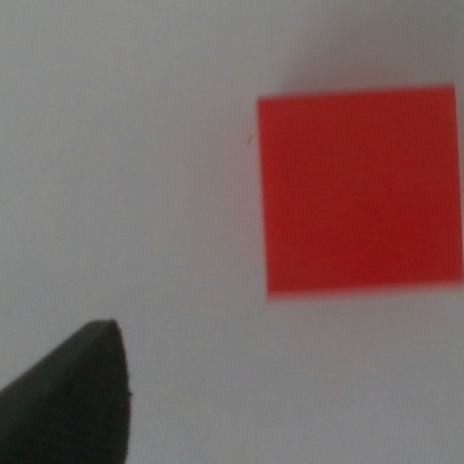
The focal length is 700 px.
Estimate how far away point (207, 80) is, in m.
0.223
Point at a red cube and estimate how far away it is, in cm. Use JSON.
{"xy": [361, 190], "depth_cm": 17.0}
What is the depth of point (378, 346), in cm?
22.8
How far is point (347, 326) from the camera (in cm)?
22.7
